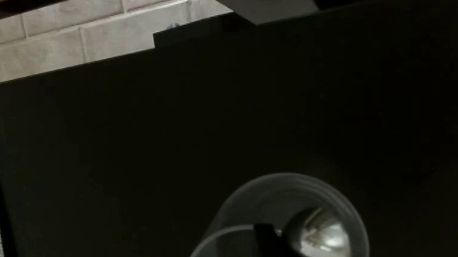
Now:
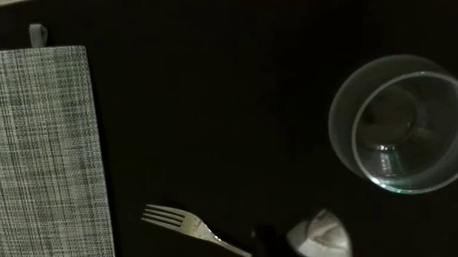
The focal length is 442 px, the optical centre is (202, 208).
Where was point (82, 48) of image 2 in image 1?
out of view
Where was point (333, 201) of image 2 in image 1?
out of view
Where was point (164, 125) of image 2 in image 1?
[63, 230]
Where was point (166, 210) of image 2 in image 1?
out of view
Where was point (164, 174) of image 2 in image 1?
out of view
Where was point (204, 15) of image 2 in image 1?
[92, 118]
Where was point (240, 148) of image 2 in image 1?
out of view
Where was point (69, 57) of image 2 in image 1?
out of view
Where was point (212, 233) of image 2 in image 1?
out of view
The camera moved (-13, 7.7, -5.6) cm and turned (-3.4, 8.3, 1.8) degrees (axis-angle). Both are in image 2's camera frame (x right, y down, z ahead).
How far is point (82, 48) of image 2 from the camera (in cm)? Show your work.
Match in image 1: out of view, so can't triangulate
Depth by eye ≈ 38.8 cm
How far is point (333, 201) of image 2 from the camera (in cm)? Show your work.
Match in image 1: out of view, so can't triangulate
Depth by eye ≈ 38.3 cm
